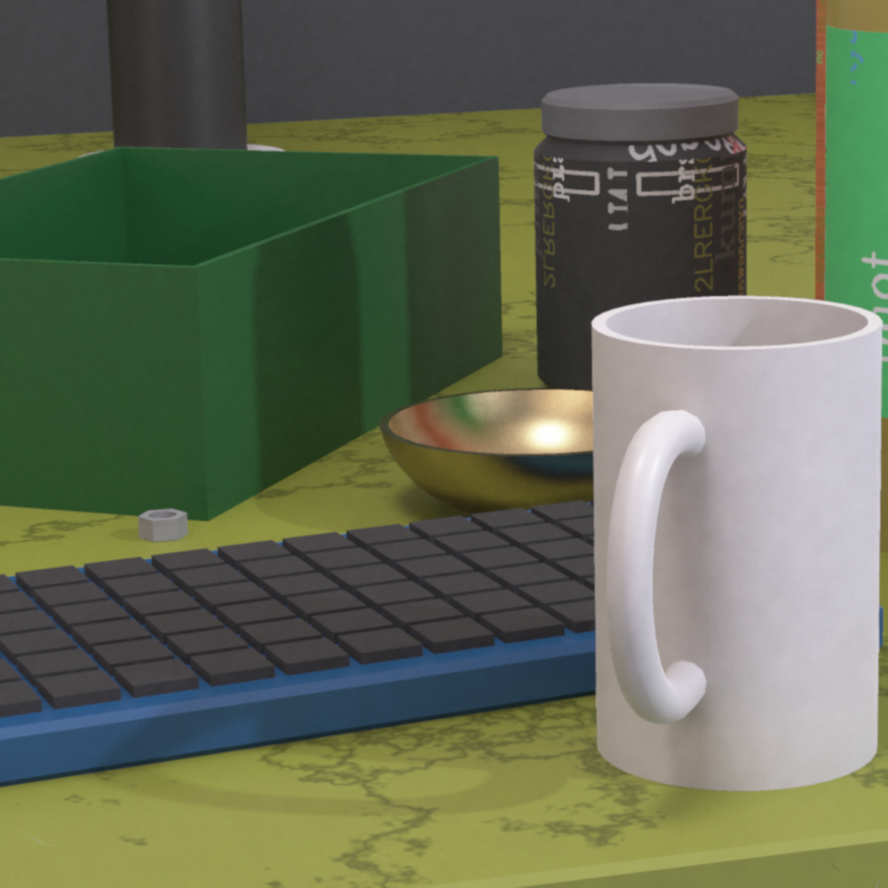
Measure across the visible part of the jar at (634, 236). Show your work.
Real span ≈ 7.6 cm
Edge pixels: (535, 236), (746, 236)
Apparent span = 746 − 535 = 211 px
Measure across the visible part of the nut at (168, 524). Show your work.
Real span ≈ 1.5 cm
Edge pixels: (138, 527), (187, 523)
Apparent span = √((187 − 138)² + (527 − 523)²) = 49 px
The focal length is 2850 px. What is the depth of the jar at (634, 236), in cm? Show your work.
Distance from the camera = focal length × real span / apparent span = 2850 × 7.6 / 211 = 102.7 cm
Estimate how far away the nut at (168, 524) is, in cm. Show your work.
Distance from the camera = focal length × real span / apparent span = 2850 × 1.5 / 49 = 87.2 cm
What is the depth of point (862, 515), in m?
0.634
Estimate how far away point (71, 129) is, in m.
1.905
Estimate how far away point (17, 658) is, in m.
0.689
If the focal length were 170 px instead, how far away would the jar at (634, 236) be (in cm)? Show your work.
Distance from the camera = focal length × real span / apparent span = 170 × 7.6 / 211 = 6.1 cm
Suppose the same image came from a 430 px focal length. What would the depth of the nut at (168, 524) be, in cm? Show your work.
Distance from the camera = focal length × real span / apparent span = 430 × 1.5 / 49 = 13.2 cm
